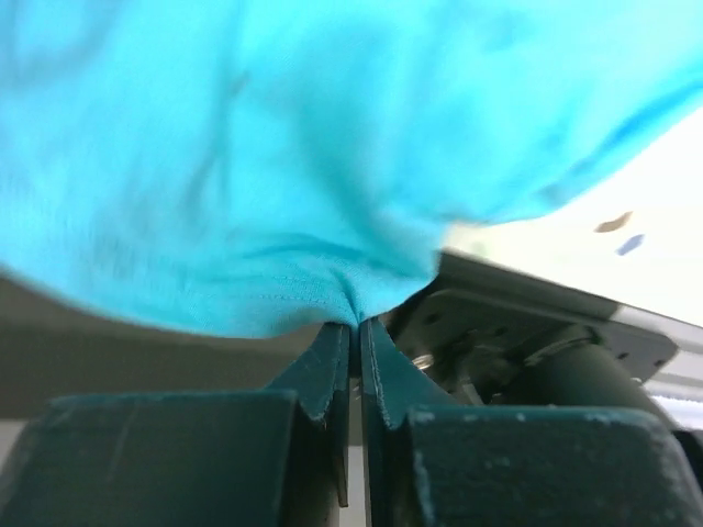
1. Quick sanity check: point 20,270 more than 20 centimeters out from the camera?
no
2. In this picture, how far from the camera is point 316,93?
roughly 12.0 centimeters
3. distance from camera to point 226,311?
roughly 14.4 centimeters
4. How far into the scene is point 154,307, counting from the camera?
roughly 13.9 centimeters
